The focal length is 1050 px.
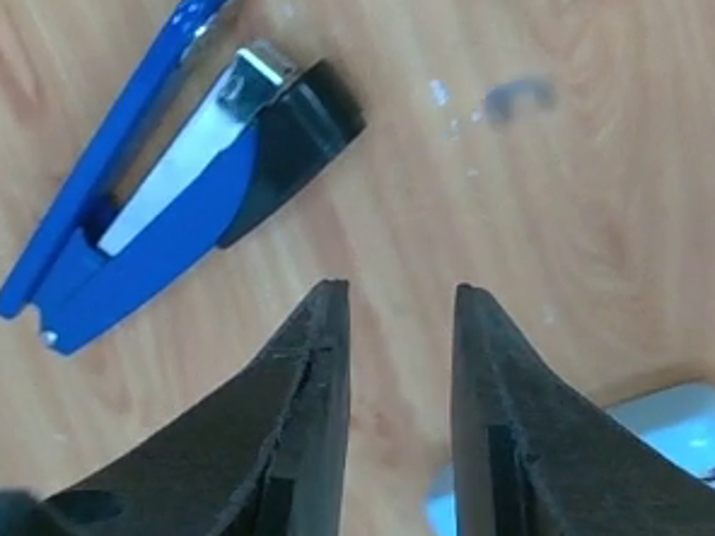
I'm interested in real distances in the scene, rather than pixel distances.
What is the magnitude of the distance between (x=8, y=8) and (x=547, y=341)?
21.5 cm

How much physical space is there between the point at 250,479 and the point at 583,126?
24.1 cm

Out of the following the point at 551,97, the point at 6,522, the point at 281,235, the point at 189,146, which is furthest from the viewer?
the point at 281,235

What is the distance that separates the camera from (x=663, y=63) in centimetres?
28.9

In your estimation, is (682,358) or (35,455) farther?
(35,455)

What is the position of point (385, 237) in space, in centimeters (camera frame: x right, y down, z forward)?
(1.0, -1.0, 34.2)

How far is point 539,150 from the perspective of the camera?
0.312 meters

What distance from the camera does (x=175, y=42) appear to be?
301mm

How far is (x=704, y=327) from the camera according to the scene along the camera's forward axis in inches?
12.41

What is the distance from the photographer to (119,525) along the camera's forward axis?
0.071 meters

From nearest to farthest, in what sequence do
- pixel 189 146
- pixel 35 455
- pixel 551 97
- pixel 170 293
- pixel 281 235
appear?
pixel 551 97, pixel 189 146, pixel 281 235, pixel 170 293, pixel 35 455

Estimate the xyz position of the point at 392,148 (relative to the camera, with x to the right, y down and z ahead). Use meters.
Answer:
(0.012, -0.038, 0.329)

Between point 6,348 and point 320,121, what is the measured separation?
187 mm

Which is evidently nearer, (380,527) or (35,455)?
(380,527)

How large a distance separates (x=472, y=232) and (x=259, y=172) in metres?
0.069

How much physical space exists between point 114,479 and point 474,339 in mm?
50

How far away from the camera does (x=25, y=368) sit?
1.382ft

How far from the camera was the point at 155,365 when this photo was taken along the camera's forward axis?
39.7cm

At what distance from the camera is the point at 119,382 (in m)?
0.407

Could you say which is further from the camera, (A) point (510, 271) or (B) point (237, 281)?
(B) point (237, 281)

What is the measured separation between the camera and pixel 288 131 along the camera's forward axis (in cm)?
30.8

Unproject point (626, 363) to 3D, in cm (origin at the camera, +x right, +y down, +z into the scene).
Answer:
(8.5, 3.0, 32.9)

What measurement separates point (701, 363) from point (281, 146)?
0.475 feet
